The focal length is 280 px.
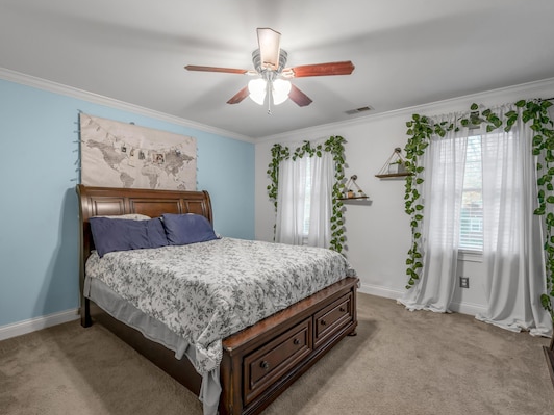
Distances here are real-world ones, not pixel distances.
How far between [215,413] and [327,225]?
10.4 feet

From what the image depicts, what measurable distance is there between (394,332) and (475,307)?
1.17 meters

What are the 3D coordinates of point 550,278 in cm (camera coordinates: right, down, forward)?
(265, 69, 288)

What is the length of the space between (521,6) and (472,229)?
2.27 metres

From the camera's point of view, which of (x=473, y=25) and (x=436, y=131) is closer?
(x=473, y=25)

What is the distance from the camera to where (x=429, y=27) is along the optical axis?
2.03 m

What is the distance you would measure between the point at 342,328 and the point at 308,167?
2.68 meters

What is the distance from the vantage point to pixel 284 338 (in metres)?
1.96

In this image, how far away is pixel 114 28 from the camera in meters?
1.97

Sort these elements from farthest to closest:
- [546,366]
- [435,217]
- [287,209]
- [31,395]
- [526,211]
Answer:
[287,209]
[435,217]
[526,211]
[546,366]
[31,395]

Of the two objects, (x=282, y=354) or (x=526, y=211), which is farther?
(x=526, y=211)

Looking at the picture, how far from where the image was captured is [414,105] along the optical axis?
11.9 ft

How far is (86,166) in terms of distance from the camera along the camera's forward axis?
10.3 feet

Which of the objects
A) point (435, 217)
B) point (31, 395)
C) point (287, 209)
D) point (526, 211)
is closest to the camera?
point (31, 395)

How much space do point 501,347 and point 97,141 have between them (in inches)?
180

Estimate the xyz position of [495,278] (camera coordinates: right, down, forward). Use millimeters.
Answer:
(2320, 755, 3135)

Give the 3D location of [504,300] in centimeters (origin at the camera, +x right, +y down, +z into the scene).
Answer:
(238, 97, 308)

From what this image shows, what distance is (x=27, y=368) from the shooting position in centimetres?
215

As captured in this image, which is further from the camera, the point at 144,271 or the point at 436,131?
the point at 436,131

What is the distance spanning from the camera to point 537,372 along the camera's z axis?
224 cm

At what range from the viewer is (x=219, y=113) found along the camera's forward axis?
387cm

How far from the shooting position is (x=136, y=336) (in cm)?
231

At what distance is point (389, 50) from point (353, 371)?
255 cm
